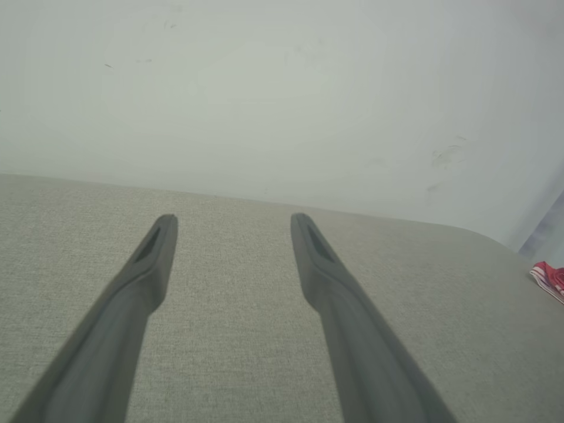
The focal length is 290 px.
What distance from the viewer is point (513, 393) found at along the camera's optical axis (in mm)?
285

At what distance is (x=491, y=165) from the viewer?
2.825 feet

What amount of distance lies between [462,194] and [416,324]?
701 mm

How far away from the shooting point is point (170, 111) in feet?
1.858

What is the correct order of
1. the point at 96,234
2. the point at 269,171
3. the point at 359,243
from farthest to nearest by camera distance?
the point at 269,171
the point at 359,243
the point at 96,234

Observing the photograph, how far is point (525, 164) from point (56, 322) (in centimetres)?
113.8

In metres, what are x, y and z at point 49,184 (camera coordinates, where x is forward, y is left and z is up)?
(0.383, 0.345, 0.040)

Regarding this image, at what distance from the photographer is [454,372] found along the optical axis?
28.4cm

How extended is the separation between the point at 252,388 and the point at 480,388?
214 millimetres

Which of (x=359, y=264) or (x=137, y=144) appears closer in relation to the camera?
(x=359, y=264)

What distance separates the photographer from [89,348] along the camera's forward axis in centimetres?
5.6

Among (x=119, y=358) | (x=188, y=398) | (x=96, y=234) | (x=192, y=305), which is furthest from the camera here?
(x=96, y=234)

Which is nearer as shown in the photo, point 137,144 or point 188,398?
point 188,398

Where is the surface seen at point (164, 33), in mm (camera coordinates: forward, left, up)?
(497, 217, 334)

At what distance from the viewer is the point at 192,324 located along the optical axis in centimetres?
24.1

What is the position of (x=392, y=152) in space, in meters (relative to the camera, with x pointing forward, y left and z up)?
(0.758, -0.276, 0.150)

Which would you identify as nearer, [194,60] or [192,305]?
[192,305]

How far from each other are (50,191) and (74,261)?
7.01 inches

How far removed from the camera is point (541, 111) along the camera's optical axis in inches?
31.75

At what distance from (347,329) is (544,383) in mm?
376

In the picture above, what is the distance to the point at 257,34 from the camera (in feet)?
1.776

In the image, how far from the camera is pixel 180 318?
0.242m

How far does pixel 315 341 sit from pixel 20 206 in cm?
37.6
